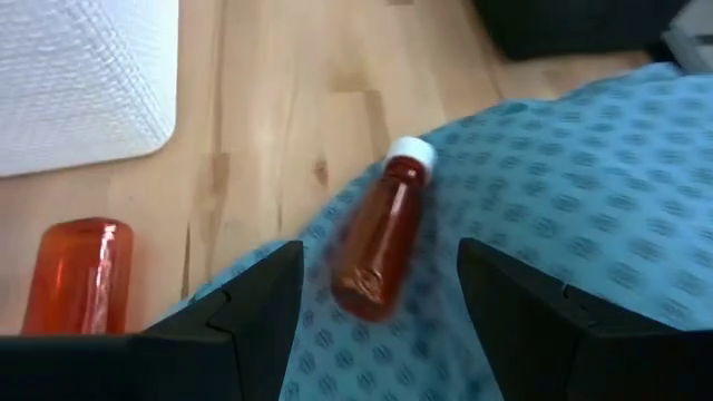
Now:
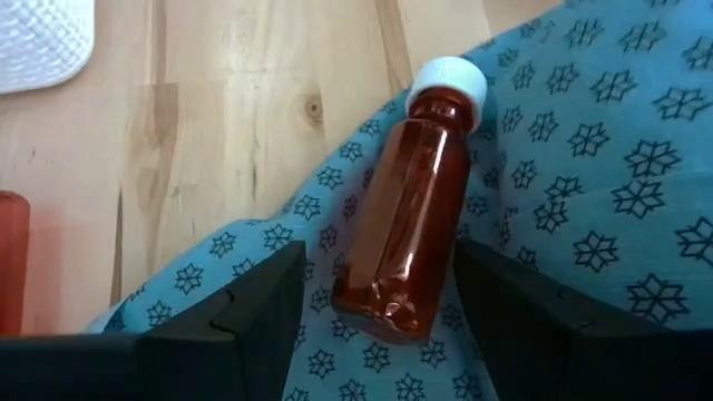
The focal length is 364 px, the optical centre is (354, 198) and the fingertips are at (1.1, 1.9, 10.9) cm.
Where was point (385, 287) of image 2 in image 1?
[365, 283]
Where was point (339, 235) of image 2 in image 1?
[336, 252]
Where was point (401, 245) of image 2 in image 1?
[375, 255]
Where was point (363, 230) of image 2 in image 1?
[352, 245]
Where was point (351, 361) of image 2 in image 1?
[343, 336]
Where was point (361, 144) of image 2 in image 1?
[352, 192]
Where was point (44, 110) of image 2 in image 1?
[140, 171]
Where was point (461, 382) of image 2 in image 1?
[416, 347]
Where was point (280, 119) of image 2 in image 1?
[297, 178]
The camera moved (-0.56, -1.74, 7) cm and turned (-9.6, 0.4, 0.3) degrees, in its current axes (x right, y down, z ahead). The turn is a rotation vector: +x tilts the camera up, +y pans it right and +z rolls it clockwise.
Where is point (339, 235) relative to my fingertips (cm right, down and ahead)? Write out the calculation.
Same point in image 1: (336, 252)
Lens distortion: small
Corrected for the turn = (336, 252) rotated by (9.6, -0.4, -0.3) degrees = (334, 191)
Shift in y = 191 − 235 = -44 px
Pixels from centre = 191 − 198 = -7 px
Depth = (focal length × move down − pixels from centre × move ahead) / shift = (364 × (-1.74) − (-7) × 7) / (-44) = (-633.36 − (-49)) / (-44) = -584.36 / (-44) = 13.3 cm
Right of the camera = (x − centre x) × depth / focal length = (339 − 354) × 13.3 / 364 = -0.5 cm
Down from the camera = (y − centre y) × depth / focal length = (235 − 198) × 13.3 / 364 = 1.4 cm
Offset = (right, down, depth) − fingertips = (-0.5, 1.4, 13.3) − (1.1, 1.9, 10.9) = (-1.6, -0.5, 2.4) cm
Between the fingers? no
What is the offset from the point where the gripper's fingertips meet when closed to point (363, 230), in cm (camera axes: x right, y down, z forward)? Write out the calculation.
Same point in image 1: (352, 245)
Lens distortion: small
Corrected for the turn = (352, 245) rotated by (9.6, -0.4, -0.3) degrees = (350, 184)
Shift in y = 184 − 230 = -46 px
Pixels from centre = 184 − 198 = -14 px
Depth = (focal length × move down − pixels from centre × move ahead) / shift = (364 × (-1.74) − (-14) × 7) / (-46) = (-633.36 − (-98)) / (-46) = -535.36 / (-46) = 11.6 cm
Right of the camera = (x − centre x) × depth / focal length = (363 − 354) × 11.6 / 364 = 0.3 cm
Down from the camera = (y − centre y) × depth / focal length = (230 − 198) × 11.6 / 364 = 1.0 cm
Offset = (right, down, depth) − fingertips = (0.3, 1.0, 11.6) − (1.1, 1.9, 10.9) = (-0.8, -0.9, 0.7) cm
Between the fingers? maybe
